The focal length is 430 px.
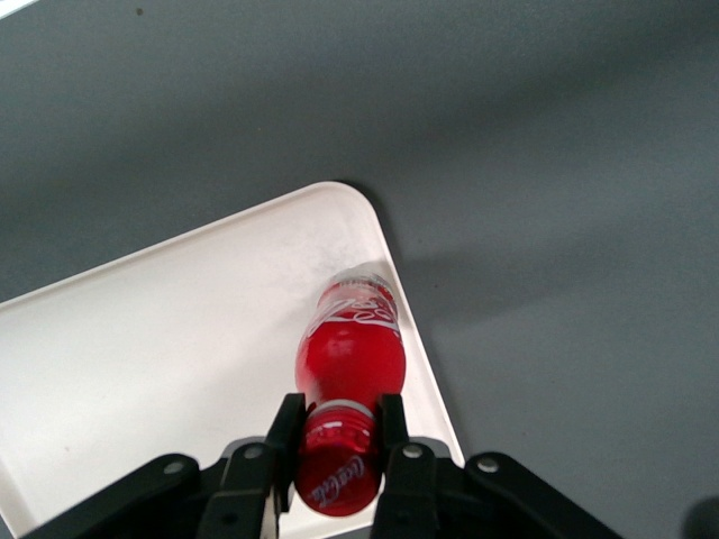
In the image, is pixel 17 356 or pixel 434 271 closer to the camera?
pixel 434 271

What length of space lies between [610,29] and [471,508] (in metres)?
0.312

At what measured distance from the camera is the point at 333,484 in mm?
123

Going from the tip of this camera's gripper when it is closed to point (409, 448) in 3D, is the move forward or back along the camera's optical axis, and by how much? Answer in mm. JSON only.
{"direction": "back", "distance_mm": 46}

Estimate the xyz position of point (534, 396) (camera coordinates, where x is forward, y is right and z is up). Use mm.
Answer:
(331, 130, -98)

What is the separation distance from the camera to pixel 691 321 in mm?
315

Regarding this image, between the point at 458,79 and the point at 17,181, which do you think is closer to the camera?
the point at 458,79

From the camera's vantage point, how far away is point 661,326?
316 mm

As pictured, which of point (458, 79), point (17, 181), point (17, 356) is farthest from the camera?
point (17, 356)

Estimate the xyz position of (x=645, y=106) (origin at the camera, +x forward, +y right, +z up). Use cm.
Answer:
(28.8, 18.9, 11.0)

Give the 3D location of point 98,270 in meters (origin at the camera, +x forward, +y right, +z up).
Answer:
(0.323, -0.200, 0.000)

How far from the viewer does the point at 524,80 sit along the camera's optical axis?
28.8cm

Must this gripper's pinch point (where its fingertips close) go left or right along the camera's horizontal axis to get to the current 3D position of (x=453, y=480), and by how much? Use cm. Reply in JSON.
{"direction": "right", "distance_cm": 3.1}

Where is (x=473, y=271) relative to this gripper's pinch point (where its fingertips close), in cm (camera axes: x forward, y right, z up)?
(15.9, 8.8, 5.2)

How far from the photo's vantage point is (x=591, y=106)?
0.950ft

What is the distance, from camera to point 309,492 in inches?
4.87

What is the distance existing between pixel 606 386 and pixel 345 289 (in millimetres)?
222

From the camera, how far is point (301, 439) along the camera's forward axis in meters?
0.134

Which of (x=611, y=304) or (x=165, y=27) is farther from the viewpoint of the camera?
(x=611, y=304)

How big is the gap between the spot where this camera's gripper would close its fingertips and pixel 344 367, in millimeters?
21

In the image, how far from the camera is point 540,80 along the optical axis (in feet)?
0.945

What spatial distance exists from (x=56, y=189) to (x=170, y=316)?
0.402ft

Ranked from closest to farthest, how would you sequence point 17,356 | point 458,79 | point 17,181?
point 458,79
point 17,181
point 17,356

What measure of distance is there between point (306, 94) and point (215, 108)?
6.4 cm

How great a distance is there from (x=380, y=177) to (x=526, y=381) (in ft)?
0.618

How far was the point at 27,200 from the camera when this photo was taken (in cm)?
31.5

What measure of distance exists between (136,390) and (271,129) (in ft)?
0.750
